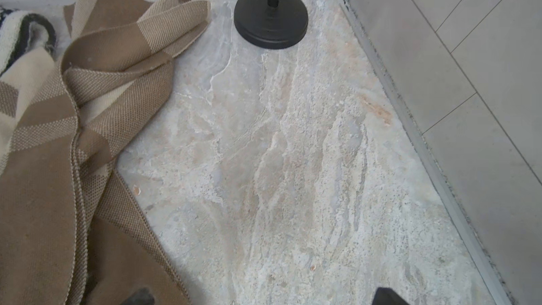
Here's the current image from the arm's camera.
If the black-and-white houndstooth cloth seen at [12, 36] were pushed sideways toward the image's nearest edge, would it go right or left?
left
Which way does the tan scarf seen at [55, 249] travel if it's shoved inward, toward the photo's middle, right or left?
right
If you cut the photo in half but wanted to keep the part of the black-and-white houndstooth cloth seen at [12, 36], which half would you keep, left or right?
left
